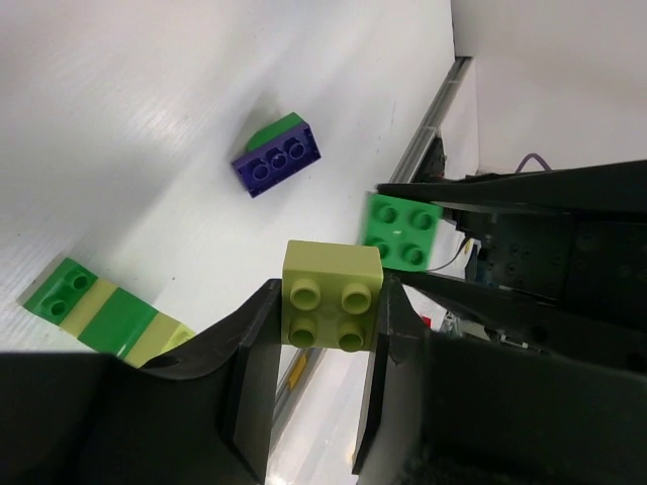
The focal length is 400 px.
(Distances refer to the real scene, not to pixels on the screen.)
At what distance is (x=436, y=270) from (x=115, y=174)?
682mm

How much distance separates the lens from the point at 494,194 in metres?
0.17

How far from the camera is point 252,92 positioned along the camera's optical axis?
0.959ft

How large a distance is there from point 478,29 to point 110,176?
66.3cm

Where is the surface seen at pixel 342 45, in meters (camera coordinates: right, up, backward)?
(0.018, 0.190, -0.374)

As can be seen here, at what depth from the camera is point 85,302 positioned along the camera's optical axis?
0.683ft

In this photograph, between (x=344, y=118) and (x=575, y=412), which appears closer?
(x=575, y=412)

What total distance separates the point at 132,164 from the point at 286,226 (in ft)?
0.52

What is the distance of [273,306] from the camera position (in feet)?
0.39

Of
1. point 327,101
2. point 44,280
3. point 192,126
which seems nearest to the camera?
point 44,280

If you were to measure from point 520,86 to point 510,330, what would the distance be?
685 millimetres

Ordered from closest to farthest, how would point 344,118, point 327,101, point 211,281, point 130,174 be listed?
point 130,174
point 211,281
point 327,101
point 344,118

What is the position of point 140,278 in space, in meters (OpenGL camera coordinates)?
(-0.115, -0.020, -0.248)

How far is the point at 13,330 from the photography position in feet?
0.64

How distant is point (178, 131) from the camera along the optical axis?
24.9 centimetres

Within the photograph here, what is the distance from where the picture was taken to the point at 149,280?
0.834ft

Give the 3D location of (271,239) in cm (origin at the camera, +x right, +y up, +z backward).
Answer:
(-4.6, 0.5, -35.0)

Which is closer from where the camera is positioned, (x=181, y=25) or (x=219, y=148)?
(x=181, y=25)

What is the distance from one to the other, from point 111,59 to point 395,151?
384 millimetres

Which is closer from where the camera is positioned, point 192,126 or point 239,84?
point 192,126

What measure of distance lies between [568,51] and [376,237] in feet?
2.14

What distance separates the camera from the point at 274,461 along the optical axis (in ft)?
1.42

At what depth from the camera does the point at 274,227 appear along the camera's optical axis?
35.0 cm
